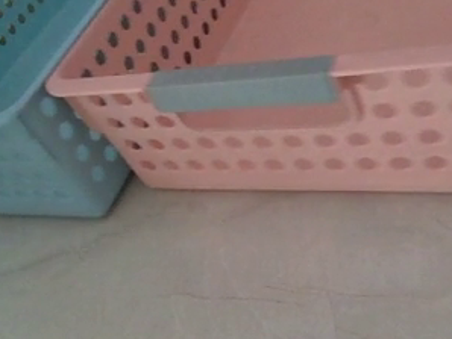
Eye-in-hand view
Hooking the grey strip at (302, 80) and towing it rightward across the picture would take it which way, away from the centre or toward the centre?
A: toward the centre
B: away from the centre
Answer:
B: away from the centre
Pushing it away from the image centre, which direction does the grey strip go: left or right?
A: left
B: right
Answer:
B: right
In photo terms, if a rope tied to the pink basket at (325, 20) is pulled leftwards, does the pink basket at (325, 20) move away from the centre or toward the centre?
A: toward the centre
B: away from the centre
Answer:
A: toward the centre
